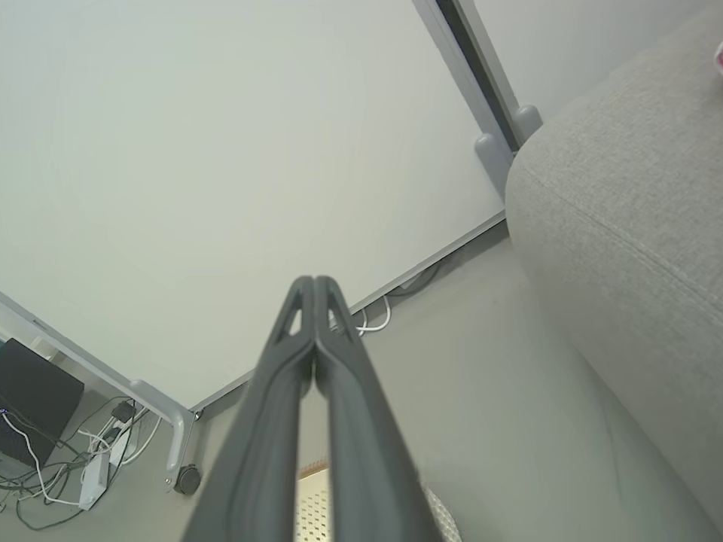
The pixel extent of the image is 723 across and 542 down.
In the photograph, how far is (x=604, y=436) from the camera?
0.489 meters

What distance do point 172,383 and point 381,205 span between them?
2.257 feet

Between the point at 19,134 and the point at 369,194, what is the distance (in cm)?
62.4

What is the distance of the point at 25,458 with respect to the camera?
4.270ft

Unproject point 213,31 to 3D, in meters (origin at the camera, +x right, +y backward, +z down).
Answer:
(-0.224, -0.528, -0.367)

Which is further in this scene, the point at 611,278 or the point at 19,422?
the point at 19,422

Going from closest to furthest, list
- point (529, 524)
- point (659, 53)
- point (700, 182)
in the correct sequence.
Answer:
point (700, 182) → point (659, 53) → point (529, 524)

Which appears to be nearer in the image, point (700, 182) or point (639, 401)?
point (700, 182)

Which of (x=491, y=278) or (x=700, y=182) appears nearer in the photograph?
(x=700, y=182)

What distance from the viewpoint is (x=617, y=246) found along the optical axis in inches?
10.57

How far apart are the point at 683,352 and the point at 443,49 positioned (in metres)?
0.558

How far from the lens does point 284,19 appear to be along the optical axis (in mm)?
539

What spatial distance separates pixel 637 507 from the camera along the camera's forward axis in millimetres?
424

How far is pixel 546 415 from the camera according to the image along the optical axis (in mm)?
545

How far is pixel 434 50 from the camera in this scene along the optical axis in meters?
0.600

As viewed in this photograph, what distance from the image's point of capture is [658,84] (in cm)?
31.3

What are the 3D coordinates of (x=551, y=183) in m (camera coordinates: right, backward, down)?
(0.170, -0.348, -0.079)

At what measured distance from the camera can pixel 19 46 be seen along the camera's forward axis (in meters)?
0.483

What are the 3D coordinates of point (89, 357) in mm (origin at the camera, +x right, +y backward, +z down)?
(-654, -812, 210)

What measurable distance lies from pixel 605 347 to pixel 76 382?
2.438m

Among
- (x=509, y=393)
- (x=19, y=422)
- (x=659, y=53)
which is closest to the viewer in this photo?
(x=659, y=53)

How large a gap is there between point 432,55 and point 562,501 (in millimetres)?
658

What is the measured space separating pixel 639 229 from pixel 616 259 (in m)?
0.024
